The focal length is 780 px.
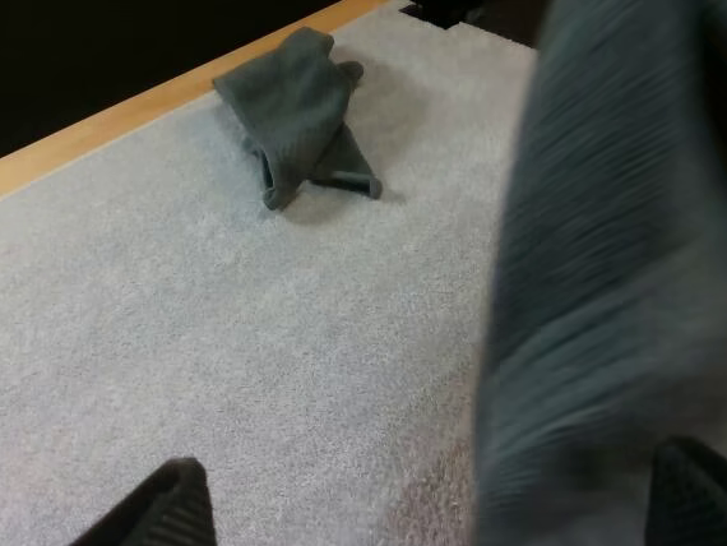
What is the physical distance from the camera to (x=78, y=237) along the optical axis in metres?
0.55

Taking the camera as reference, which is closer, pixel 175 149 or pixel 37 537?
pixel 37 537

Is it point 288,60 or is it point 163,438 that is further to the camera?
point 288,60

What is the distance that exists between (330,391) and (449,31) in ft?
1.29

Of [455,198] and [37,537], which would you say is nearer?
[37,537]

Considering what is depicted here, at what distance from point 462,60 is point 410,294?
0.27 meters

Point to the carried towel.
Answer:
(631, 263)

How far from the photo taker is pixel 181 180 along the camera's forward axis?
587 millimetres

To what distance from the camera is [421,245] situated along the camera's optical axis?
0.54m

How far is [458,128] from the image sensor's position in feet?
2.02

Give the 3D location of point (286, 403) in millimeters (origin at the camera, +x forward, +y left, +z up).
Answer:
(459, 45, -77)

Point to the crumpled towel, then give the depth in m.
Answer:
[299,115], 0.592 m

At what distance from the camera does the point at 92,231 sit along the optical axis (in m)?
0.56

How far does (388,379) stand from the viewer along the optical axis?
0.47m

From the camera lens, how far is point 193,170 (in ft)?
1.95

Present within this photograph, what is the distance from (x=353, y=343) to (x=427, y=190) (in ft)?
0.48

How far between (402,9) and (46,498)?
0.53m

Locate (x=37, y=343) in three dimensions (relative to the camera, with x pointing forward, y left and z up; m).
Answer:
(0.495, 0.202, -0.044)

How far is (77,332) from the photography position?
19.69 inches
